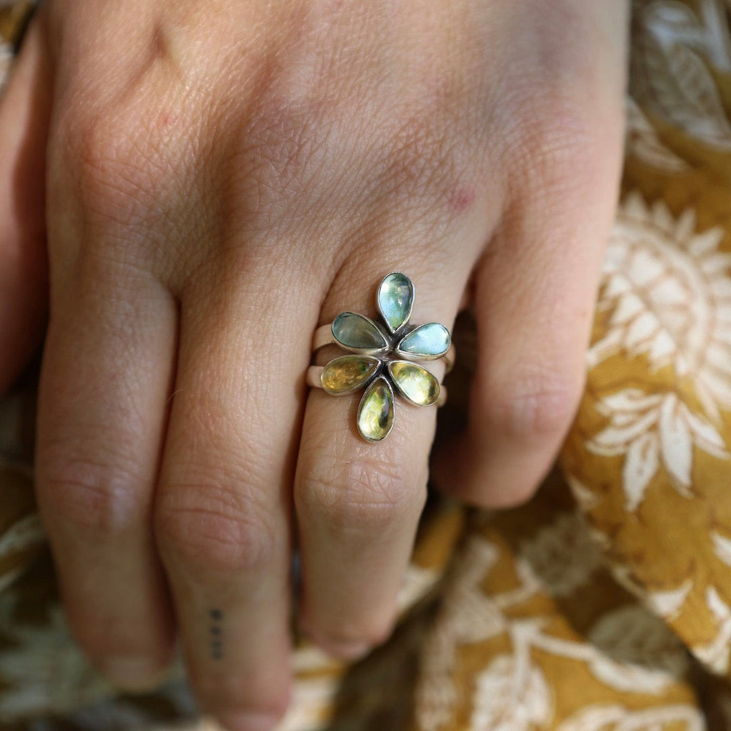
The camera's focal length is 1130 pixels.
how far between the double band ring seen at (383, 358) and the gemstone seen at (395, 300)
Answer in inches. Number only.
0.3

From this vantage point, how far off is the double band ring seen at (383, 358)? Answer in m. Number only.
0.148

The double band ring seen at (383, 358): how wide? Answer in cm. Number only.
1.8

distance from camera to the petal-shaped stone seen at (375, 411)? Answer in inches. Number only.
5.8

